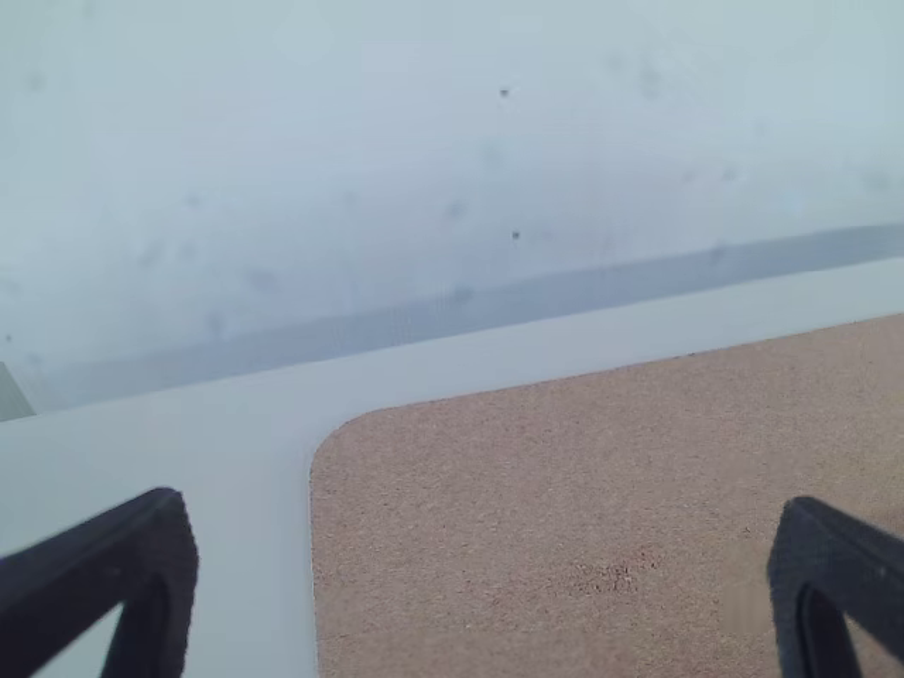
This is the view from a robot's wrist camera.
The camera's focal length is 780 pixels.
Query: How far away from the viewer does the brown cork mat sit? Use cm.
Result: 33.8
